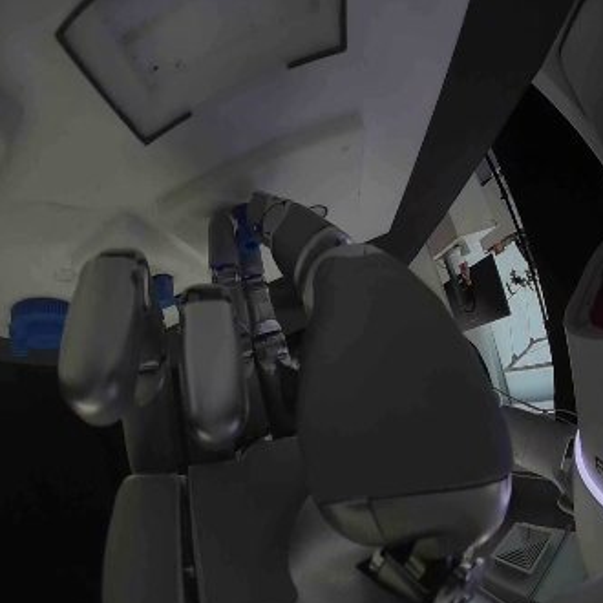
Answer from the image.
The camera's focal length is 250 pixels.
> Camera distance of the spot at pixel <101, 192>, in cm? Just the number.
8.7
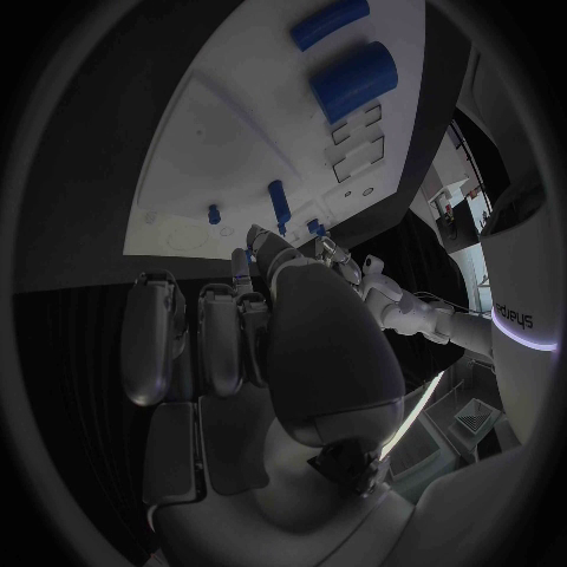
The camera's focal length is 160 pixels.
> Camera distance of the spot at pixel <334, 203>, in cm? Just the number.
26.7
